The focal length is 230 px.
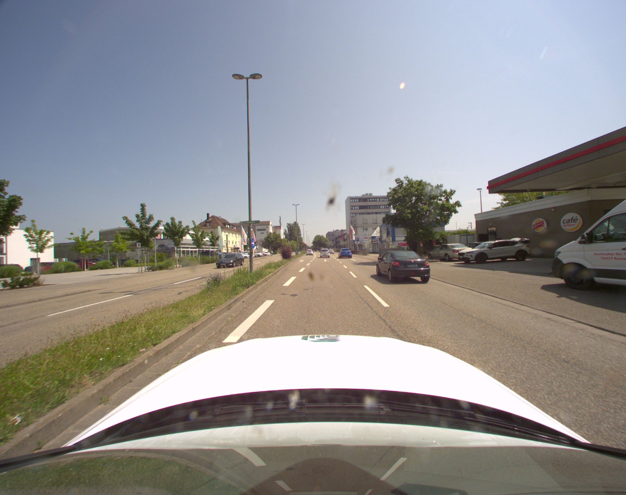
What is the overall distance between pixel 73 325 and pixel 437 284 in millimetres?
11646

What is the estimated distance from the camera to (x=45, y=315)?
7097 millimetres

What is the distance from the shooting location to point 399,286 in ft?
31.2

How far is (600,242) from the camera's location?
6.43 m

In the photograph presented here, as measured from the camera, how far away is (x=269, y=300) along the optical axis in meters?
7.36

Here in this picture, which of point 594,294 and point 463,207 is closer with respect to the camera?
point 594,294

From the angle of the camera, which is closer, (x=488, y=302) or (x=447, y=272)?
(x=488, y=302)

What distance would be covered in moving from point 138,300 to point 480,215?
1159 inches

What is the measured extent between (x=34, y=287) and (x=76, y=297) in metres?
4.96

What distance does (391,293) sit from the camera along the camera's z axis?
26.6ft

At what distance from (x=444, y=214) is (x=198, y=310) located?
22571 millimetres

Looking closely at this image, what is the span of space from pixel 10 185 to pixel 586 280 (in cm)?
2309

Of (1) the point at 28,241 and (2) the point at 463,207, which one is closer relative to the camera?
(2) the point at 463,207

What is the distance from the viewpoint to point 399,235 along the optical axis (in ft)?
167

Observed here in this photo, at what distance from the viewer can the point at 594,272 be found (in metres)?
6.43

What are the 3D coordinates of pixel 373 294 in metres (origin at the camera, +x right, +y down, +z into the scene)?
(1.91, 1.62, 7.90)

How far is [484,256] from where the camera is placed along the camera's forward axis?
15992 mm

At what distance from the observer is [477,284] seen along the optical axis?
914cm

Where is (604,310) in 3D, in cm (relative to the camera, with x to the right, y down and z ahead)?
(630, 139, 515)

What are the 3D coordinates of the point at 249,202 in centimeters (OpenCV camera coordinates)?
(-336, -215, 1167)

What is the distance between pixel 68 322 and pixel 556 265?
46.4ft

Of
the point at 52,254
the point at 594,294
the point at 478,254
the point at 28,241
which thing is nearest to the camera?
the point at 594,294

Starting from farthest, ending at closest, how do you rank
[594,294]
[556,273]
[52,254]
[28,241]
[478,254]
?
1. [52,254]
2. [28,241]
3. [478,254]
4. [556,273]
5. [594,294]
